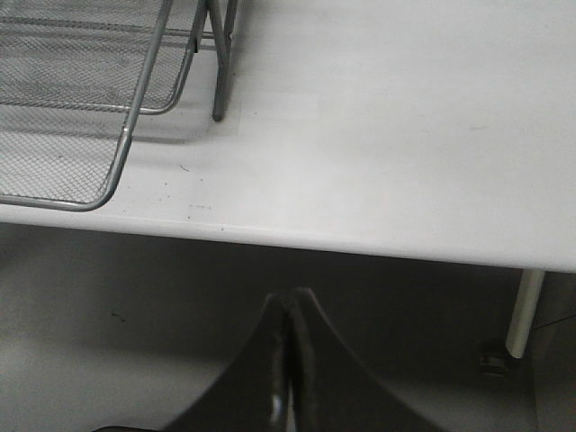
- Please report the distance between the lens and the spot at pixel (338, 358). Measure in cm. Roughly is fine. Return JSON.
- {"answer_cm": 8}
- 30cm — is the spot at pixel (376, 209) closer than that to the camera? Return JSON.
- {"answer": false}
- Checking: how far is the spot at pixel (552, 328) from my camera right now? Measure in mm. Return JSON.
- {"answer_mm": 916}
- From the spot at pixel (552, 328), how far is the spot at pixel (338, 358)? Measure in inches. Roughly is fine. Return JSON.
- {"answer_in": 40}
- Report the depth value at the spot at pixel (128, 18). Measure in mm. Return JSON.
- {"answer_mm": 474}
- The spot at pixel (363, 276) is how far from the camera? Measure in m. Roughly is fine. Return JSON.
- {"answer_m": 1.13}
